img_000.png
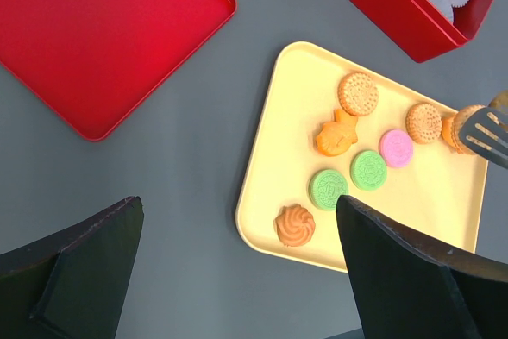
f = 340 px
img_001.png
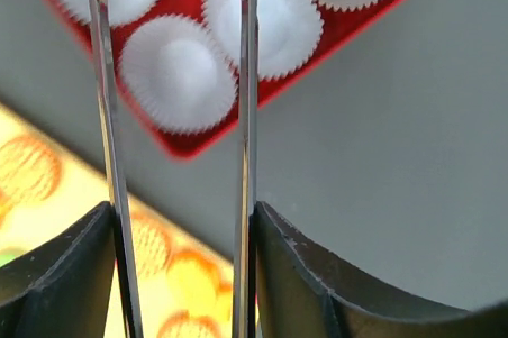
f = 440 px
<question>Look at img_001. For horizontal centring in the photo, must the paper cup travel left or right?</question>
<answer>right</answer>
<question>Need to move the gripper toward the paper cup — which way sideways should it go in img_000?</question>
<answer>right</answer>
